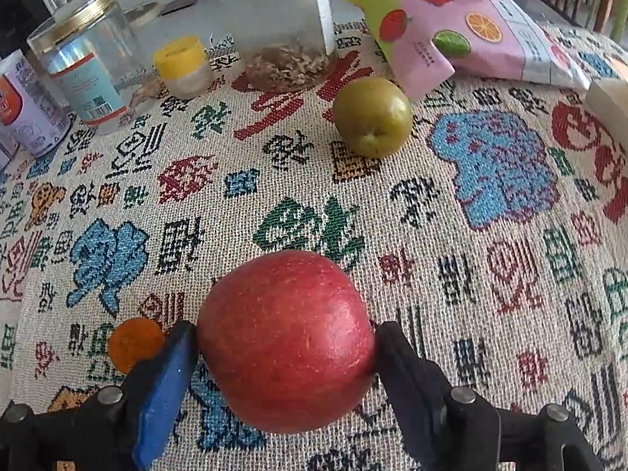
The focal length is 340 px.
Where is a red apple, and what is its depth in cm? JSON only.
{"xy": [286, 339], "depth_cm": 9.0}
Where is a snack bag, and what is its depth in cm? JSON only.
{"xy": [429, 32], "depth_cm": 19.2}
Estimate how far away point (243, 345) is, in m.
0.091
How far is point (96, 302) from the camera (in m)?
0.195
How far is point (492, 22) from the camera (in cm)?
19.4
